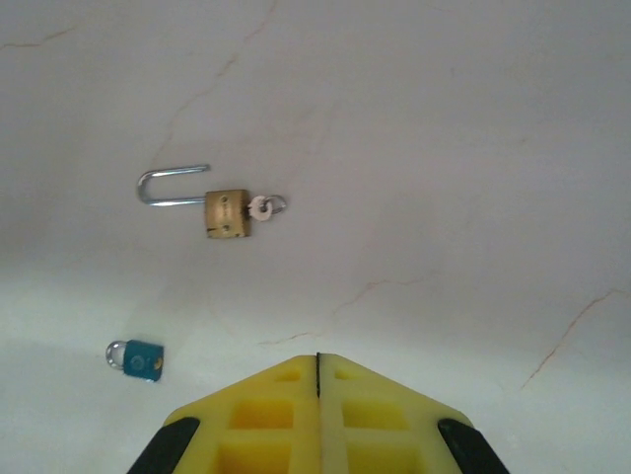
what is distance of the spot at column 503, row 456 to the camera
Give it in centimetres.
22.4
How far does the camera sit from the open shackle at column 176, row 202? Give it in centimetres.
25.9
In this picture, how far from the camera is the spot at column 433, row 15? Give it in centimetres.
21.7
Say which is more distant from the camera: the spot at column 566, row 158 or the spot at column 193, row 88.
spot at column 193, row 88
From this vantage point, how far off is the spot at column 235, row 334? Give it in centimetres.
25.7
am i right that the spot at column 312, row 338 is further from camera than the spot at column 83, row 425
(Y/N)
N
